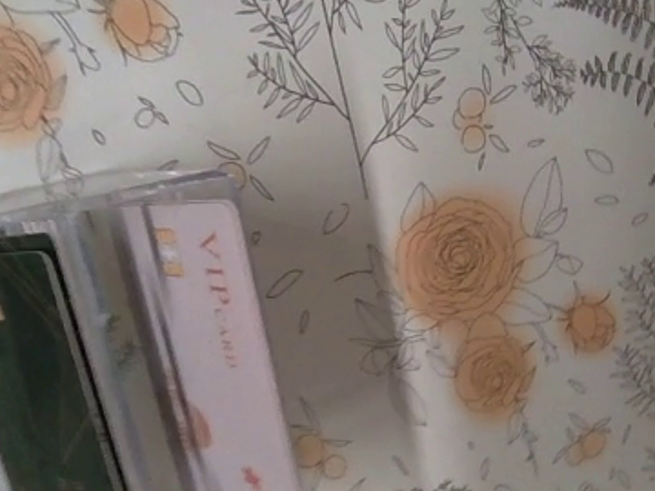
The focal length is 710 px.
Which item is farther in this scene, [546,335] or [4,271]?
[546,335]

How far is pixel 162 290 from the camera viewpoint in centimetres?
16.7

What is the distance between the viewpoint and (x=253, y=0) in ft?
0.65

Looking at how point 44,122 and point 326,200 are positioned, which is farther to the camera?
point 326,200

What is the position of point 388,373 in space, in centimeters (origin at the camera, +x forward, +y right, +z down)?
(22.8, 2.0, 4.1)

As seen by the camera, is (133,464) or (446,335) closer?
(133,464)

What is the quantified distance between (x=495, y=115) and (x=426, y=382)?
0.09m

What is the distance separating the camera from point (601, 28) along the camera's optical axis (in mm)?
231

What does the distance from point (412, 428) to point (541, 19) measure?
0.13 metres

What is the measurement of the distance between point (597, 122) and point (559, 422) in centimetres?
10.3

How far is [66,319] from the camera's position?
0.491 feet

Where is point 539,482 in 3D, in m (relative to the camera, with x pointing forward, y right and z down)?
(0.251, 0.076, 0.085)

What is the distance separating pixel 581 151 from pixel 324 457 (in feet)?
0.42

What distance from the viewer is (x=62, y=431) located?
0.525ft

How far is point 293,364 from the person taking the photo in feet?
0.71

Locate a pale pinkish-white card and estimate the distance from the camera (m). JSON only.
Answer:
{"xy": [226, 391], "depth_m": 0.159}

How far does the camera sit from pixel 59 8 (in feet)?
0.61

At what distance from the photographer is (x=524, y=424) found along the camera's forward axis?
24.6 centimetres

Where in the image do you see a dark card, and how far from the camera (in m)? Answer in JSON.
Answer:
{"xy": [44, 419], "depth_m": 0.162}
